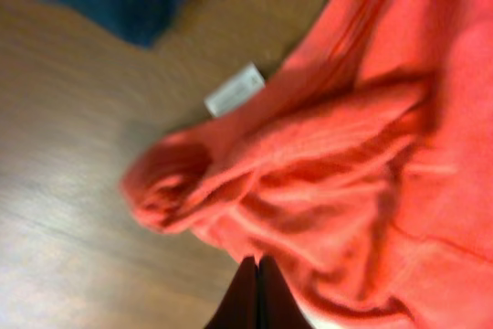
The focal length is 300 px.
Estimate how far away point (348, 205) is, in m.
0.171
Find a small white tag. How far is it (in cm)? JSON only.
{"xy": [246, 83], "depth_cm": 15.6}
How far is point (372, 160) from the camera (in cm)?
15.5
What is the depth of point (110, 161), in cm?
18.1
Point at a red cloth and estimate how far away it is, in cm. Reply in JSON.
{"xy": [372, 175], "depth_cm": 16.4}
